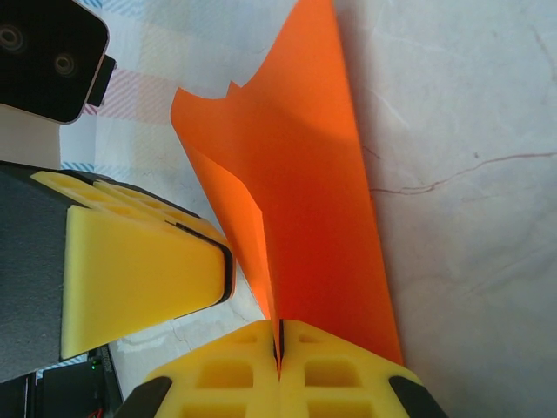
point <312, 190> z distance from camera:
4in
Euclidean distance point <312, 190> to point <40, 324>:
3in
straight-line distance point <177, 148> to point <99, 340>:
6in
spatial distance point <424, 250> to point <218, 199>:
3in
